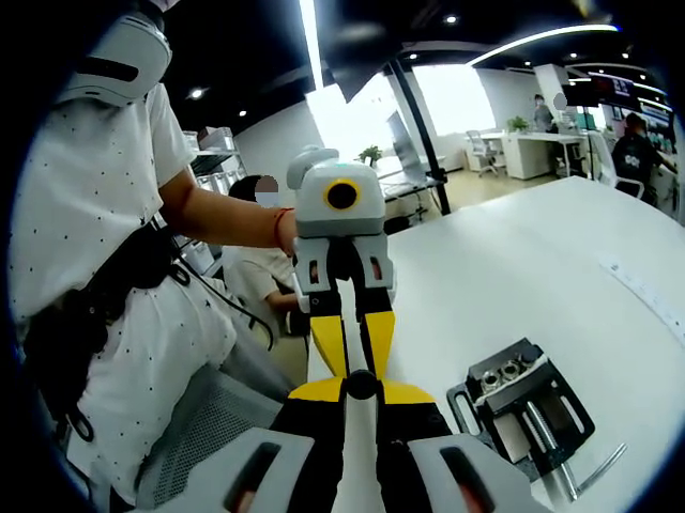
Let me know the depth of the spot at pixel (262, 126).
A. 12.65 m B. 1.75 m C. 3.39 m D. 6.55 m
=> C. 3.39 m
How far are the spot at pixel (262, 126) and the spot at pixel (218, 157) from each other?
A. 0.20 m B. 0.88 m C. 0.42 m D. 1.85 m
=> D. 1.85 m
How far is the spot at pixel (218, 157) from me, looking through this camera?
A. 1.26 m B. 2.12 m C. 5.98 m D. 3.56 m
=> B. 2.12 m
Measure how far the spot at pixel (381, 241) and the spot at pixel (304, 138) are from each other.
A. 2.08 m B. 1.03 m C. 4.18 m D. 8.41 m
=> C. 4.18 m
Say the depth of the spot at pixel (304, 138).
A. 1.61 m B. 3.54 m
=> B. 3.54 m
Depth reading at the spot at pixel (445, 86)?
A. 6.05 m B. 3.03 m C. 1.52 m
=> B. 3.03 m
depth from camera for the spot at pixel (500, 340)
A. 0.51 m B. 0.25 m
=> B. 0.25 m
